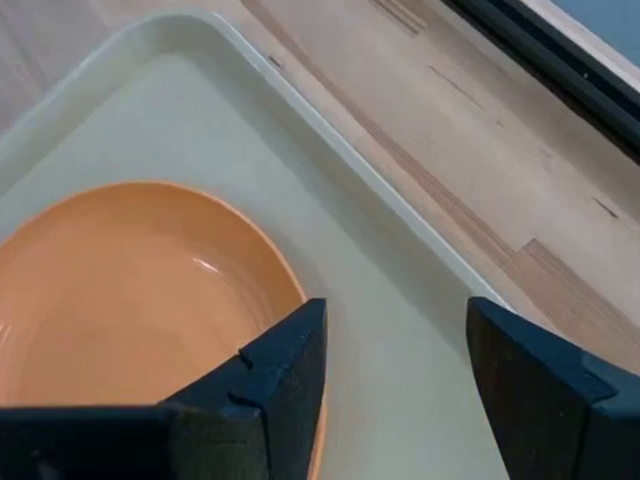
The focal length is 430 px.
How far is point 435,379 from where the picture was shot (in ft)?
0.748

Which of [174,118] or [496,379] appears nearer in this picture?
[496,379]

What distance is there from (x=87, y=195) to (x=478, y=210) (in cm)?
23.4

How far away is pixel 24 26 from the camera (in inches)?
14.75

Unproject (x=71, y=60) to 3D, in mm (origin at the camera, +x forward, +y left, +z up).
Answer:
(353, 192, 139)

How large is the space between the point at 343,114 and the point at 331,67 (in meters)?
0.037

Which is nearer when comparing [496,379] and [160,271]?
[496,379]

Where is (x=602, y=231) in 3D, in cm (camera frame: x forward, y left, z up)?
(22.1, -15.3, 0.5)

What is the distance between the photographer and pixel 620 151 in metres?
0.227

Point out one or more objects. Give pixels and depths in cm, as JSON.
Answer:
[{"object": "plate", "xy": [114, 307], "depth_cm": 28.5}]

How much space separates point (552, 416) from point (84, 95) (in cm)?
35.9

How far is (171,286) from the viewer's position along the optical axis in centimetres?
27.7

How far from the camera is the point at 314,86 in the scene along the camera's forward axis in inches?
11.45

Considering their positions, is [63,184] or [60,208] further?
[63,184]

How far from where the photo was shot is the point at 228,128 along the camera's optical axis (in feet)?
0.982

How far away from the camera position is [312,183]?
0.897 ft

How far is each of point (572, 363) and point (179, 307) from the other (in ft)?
0.796

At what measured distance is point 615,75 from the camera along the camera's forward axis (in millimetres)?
221
